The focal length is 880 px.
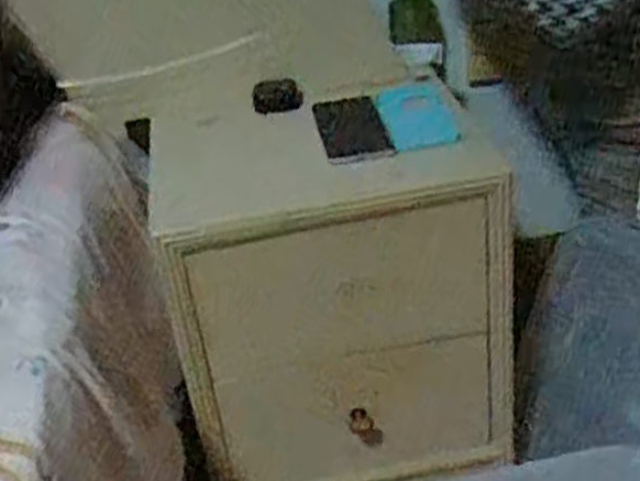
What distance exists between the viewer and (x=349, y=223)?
85.1cm

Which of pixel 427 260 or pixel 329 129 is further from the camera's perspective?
pixel 329 129

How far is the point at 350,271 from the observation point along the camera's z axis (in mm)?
906

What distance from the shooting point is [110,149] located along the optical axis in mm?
1036

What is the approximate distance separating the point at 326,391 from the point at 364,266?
190 millimetres

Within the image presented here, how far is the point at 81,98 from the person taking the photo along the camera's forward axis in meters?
1.055

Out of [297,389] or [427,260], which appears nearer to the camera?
[427,260]

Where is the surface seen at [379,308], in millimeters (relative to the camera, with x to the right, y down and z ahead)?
(64, 73, 940)

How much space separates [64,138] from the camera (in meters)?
0.978

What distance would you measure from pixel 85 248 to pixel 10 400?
252mm

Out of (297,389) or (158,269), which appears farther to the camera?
(297,389)

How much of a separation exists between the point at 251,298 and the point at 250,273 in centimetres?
3.6

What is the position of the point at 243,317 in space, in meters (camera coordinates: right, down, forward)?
(-0.081, 0.082, 0.939)

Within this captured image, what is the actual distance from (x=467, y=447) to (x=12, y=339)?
1.845 feet

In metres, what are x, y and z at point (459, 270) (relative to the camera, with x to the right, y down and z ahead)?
(0.143, 0.031, 0.903)

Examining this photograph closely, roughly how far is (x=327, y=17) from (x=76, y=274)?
0.392 m

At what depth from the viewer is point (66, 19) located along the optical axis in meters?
1.005

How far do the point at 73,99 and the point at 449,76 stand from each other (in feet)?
1.499

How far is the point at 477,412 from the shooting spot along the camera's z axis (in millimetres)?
1008

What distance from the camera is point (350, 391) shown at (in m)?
1.011

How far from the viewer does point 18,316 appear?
712 millimetres
